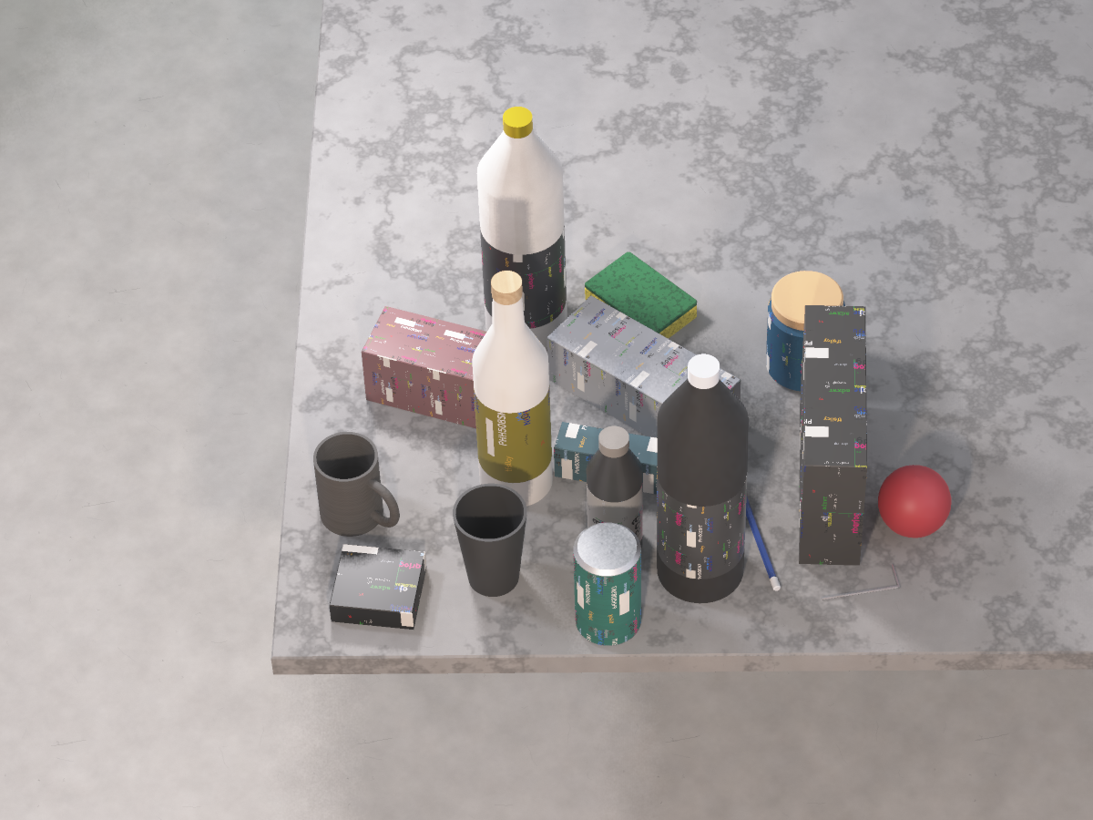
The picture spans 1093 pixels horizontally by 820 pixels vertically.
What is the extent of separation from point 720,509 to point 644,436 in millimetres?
214

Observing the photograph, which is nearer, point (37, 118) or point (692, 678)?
point (692, 678)

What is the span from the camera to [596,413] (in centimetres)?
350.7

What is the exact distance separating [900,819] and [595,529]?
2.824 ft

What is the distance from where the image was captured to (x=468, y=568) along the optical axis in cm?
333.1

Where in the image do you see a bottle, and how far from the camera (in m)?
(513, 398), 3.296 m

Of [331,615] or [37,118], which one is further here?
[37,118]

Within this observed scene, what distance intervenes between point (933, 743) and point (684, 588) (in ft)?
2.57

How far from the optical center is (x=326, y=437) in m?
3.38

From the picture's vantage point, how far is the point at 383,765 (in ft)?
13.13

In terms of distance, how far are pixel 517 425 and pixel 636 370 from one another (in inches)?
7.25

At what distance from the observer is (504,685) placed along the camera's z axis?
407.5 centimetres

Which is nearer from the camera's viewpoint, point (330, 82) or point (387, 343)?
point (387, 343)

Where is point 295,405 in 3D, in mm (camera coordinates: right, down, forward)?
(-266, -4, 3524)

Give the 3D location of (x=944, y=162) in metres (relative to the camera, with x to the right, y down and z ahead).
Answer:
(0.447, -0.277, 3.734)

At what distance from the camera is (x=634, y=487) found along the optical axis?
329.7cm

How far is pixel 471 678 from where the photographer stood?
4.08m

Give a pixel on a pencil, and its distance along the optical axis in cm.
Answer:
(761,547), 337.6 cm

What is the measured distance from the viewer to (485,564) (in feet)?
10.84
